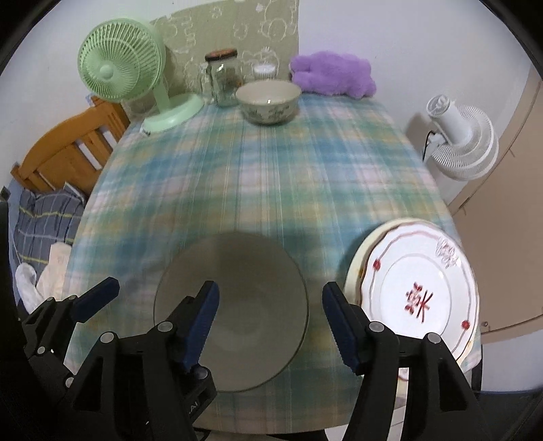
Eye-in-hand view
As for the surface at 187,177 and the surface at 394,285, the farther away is the surface at 187,177.
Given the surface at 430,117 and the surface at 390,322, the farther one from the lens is the surface at 430,117.
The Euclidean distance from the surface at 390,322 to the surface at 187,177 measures 35.6 centimeters.
